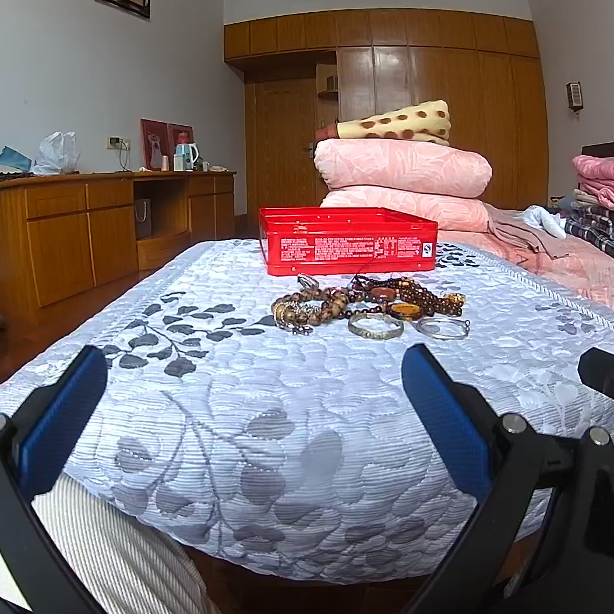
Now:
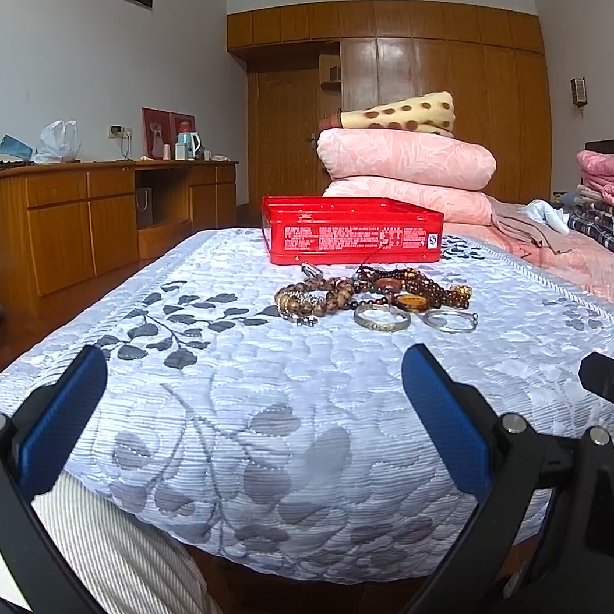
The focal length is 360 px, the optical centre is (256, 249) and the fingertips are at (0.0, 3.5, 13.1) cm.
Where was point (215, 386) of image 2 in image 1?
[213, 392]
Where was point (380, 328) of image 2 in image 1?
[373, 336]
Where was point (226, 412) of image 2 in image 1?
[223, 416]
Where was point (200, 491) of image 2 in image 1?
[199, 493]
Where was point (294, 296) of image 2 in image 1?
[290, 306]
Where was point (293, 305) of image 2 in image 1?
[289, 315]
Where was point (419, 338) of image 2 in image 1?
[411, 345]
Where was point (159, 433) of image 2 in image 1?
[159, 437]
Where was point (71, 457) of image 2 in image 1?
[73, 460]
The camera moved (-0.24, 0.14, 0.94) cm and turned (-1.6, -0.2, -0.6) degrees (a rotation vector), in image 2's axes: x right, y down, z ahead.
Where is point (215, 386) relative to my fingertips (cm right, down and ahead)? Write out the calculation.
Same point in image 1: (213, 392)
Lens distortion: small
With the camera's turn undone = (213, 392) rotated by (1.6, 0.2, 0.6) degrees = (213, 380)
Shift in y = 380 − 386 = -6 px, too small to triangulate
Depth ≈ 19.4 cm
Right of the camera ≈ -2.3 cm
Down from the camera ≈ 7.8 cm
From the fingertips = (right, down, depth) − fingertips = (-2.3, 7.8, 19.4) − (0.0, 3.5, 13.1) = (-2.3, 4.3, 6.3) cm
Between the fingers? no
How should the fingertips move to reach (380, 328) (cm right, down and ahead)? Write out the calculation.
Same point in image 1: (373, 336)
Lens distortion: small
With the camera's turn undone = (373, 336) rotated by (1.6, 0.2, 0.6) degrees = (373, 327)
Shift in x = 373 − 380 = -7 px, too small to triangulate
Depth ≈ 26.3 cm
Right of the camera ≈ 9.6 cm
Down from the camera ≈ 6.2 cm
From the fingertips = (right, down, depth) − fingertips = (9.6, 6.2, 26.3) − (0.0, 3.5, 13.1) = (9.6, 2.7, 13.2) cm
Between the fingers? no
